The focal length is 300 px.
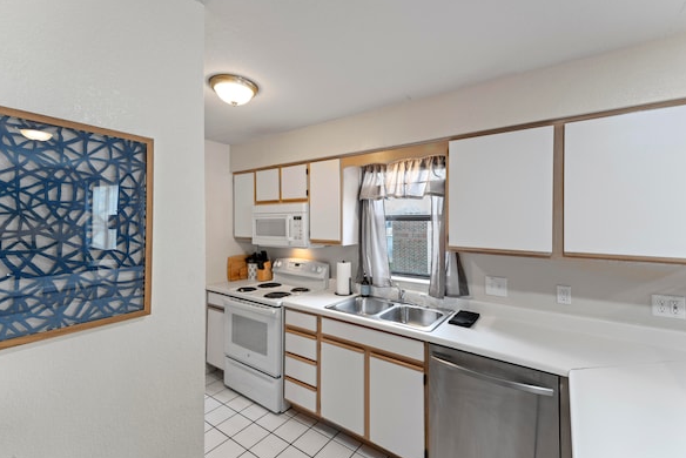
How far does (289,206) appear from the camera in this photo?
2828 millimetres

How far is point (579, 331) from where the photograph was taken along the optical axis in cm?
177

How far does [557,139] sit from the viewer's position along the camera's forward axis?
1.62 m

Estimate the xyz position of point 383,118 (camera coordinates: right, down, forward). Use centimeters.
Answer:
(31, -83, 223)

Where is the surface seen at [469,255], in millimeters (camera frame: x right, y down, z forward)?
(921, 191, 2172)

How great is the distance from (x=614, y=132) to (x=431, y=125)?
0.95 metres

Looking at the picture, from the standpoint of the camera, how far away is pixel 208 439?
217 cm

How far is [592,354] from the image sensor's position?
150cm

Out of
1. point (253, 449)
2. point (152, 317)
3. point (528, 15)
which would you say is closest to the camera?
point (152, 317)

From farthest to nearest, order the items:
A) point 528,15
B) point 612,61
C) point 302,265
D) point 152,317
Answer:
point 302,265 → point 612,61 → point 528,15 → point 152,317

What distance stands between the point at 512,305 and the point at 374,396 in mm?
1100

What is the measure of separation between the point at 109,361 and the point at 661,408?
1883mm

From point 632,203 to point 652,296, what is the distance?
601mm

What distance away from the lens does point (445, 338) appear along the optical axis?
5.54 ft

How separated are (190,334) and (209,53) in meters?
1.36

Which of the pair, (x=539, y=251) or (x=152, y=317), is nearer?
(x=152, y=317)

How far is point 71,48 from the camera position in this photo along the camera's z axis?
2.82 ft

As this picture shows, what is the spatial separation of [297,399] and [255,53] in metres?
2.40

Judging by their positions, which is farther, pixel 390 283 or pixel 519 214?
pixel 390 283

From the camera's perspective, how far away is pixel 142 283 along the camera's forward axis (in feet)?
3.29

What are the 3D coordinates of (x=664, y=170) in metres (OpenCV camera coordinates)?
(1.48, -0.27, 1.36)

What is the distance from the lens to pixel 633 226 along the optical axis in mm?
1431
